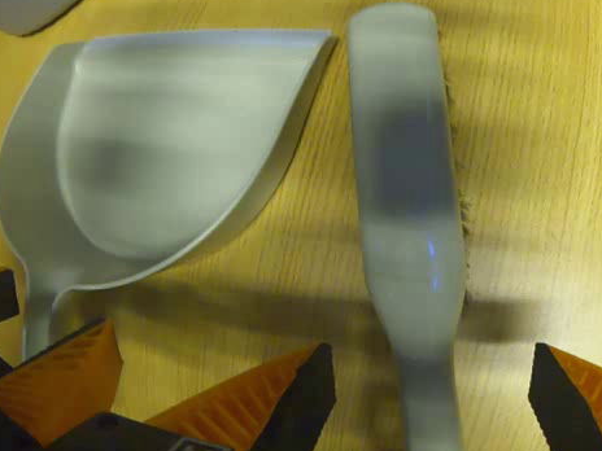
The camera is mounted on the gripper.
Operator: depth of the spot at pixel (135, 152)
(in cm) Number only.
Robot: 22.2
Operator: depth of the spot at pixel (527, 113)
(in cm) Number only.
Robot: 15.9
Operator: depth of the spot at pixel (112, 272)
(in cm) Number only.
Robot: 19.7
Operator: depth of the spot at pixel (254, 52)
(in cm) Number only.
Robot: 20.0
Operator: depth of the spot at pixel (469, 325)
(in cm) Number only.
Robot: 16.2
Operator: depth of the spot at pixel (567, 205)
(in cm) Number only.
Robot: 15.1
